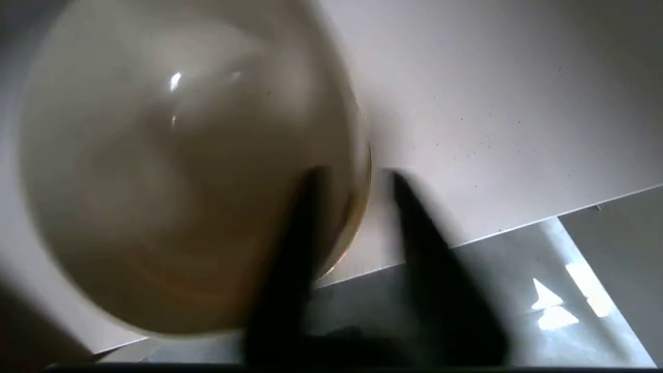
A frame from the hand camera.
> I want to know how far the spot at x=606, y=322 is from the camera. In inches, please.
The camera sees the spot at x=606, y=322 at a depth of 20.7 in.
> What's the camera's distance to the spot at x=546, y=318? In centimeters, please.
The spot at x=546, y=318 is at a depth of 55.2 cm.
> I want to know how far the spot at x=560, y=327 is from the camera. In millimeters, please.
The depth of the spot at x=560, y=327 is 547 mm.
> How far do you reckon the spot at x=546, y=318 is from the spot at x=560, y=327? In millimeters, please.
The 3D distance between the spot at x=546, y=318 and the spot at x=560, y=327 comes to 25 mm.
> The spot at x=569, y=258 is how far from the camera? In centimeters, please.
Measured from the camera, the spot at x=569, y=258 is 53.9 cm away.
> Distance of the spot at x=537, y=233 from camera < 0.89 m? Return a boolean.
true
